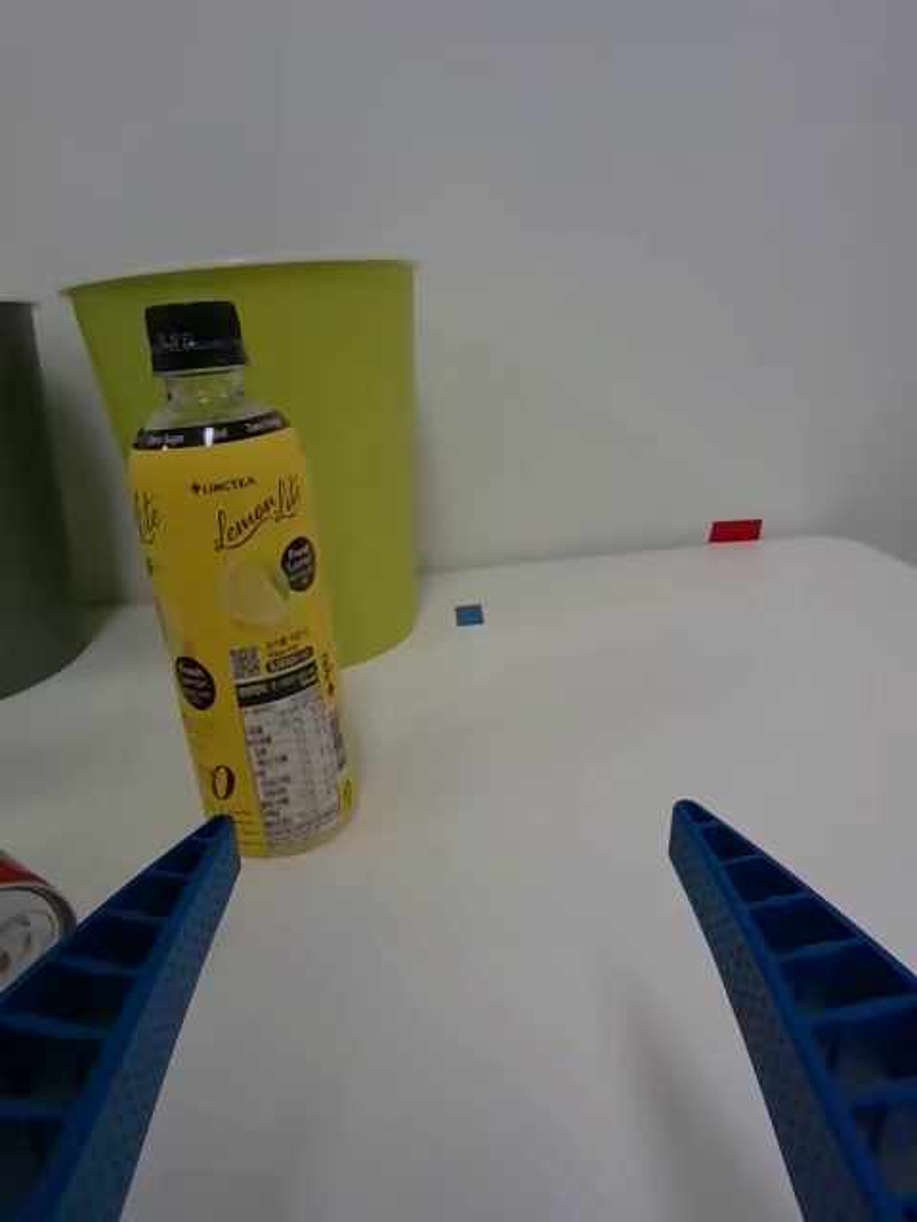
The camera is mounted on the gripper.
**Does the width of the yellow bottle exceed 110mm?**
No

**versus the light green bin seen at 342,358, is the yellow bottle farther or closer in camera depth?**
closer

**what sideways direction should the yellow bottle move in to be centred in the image horizontally?**
right

